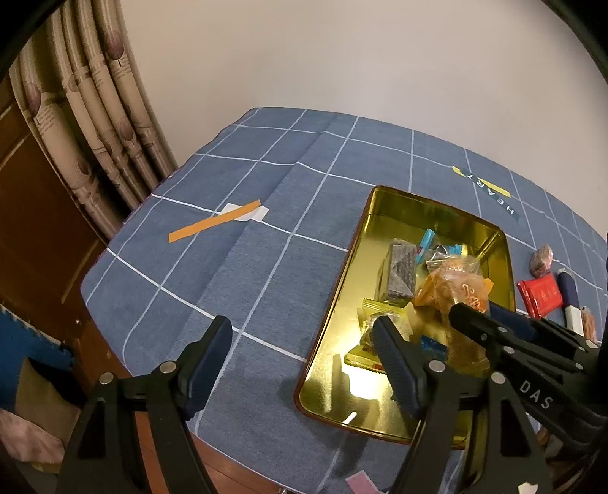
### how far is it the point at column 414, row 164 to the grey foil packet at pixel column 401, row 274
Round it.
10 inches.

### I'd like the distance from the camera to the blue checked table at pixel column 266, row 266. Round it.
10 inches.

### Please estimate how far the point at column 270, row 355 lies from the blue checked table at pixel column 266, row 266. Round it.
4 inches.

